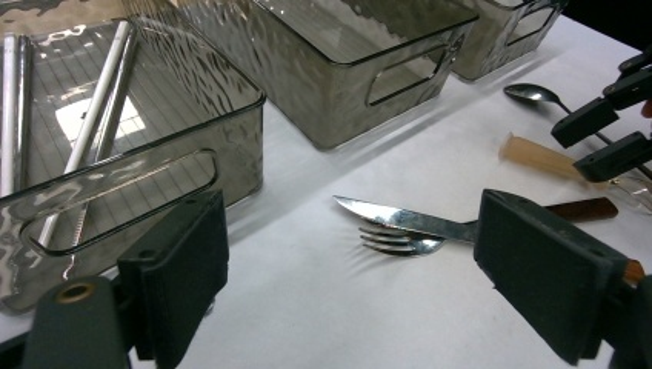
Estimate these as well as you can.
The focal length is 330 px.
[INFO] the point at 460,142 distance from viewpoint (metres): 0.284
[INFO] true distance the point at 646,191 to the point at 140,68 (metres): 0.437
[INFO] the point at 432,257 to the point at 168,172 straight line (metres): 0.183
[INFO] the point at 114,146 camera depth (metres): 0.233
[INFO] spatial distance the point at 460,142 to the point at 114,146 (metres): 0.268
